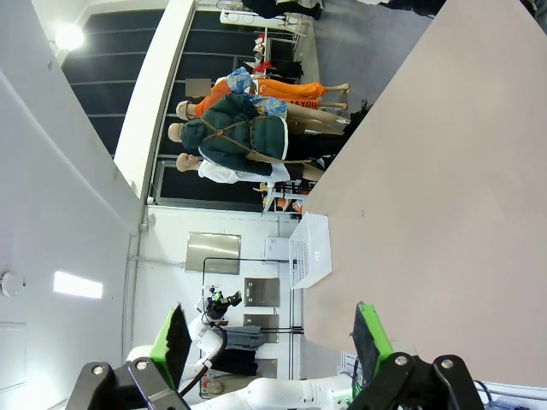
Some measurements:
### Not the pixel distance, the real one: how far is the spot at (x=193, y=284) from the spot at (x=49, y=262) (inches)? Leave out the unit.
91.0

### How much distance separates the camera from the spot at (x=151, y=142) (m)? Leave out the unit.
4.136

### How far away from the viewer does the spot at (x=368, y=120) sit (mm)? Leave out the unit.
737

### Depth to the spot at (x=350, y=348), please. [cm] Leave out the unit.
75.7

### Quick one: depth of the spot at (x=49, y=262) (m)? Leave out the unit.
2.075

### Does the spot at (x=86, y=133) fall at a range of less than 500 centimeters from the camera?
yes

